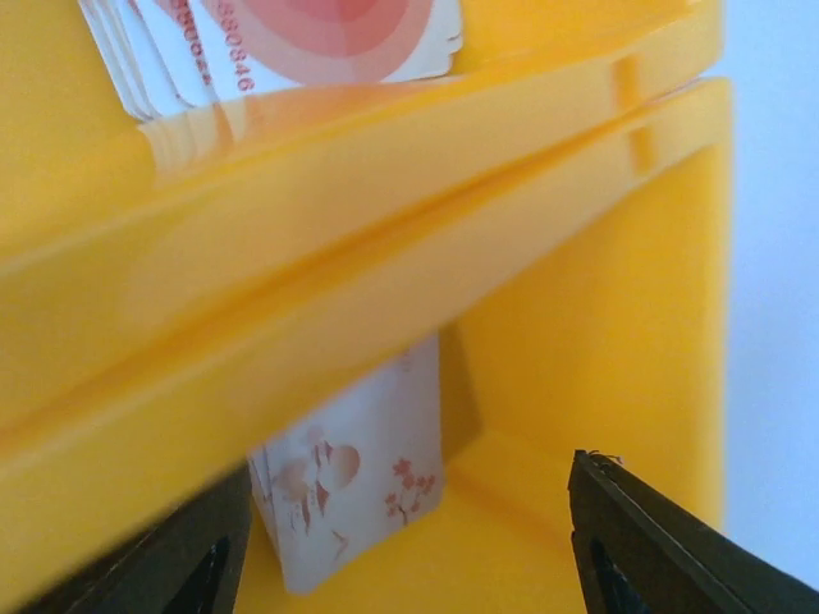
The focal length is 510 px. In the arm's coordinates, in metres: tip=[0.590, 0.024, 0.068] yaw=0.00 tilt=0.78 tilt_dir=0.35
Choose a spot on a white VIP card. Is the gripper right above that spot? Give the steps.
White VIP card: pixel (351, 473)
Spot straight below the gripper: (310, 422)
Gap right in the picture ~ 0.010 m
Gap up in the picture ~ -0.017 m
Picture right, in the arm's axes = (cos(yaw), sin(yaw)) = (cos(0.00), sin(0.00)) = (1.000, 0.000)
Picture up, in the arm's axes = (-sin(yaw), cos(yaw)) = (0.000, 1.000)
Move = gap right * picture right + gap up * picture up = 0.010 * (1.000, 0.000) + (-0.017) * (0.000, 1.000) = (0.010, -0.017) m
New position = tip + move = (0.590, 0.024) + (0.010, -0.017) = (0.600, 0.007) m
Distance to move = sqrt(0.010**2 + (-0.017)**2) = 0.01972 m
Lined up (within 0.02 m)? 0.01972 < 0.02, so yes
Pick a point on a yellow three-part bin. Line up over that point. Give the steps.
Yellow three-part bin: pixel (425, 224)
Spot straight below the gripper: (310, 422)
Gap right in the picture ~ -0.024 m, after correcting for the viewing angle (in raw pixels, the point is right of the landing spot)
Gap up in the picture ~ 0.051 m
Picture right, in the arm's axes = (cos(yaw), sin(yaw)) = (cos(0.00), sin(0.00)) = (1.000, 0.000)
Picture up, in the arm's axes = (-sin(yaw), cos(yaw)) = (0.000, 1.000)
Move = gap right * picture right + gap up * picture up = -0.024 * (1.000, 0.000) + 0.051 * (0.000, 1.000) = (-0.024, 0.051) m
New position = tip + move = (0.590, 0.024) + (-0.024, 0.051) = (0.566, 0.075) m
Distance to move = sqrt((-0.024)**2 + 0.051**2) = 0.056 m
Lined up to begin with (within 0.02 m)? 0.056 >= 0.02, so no
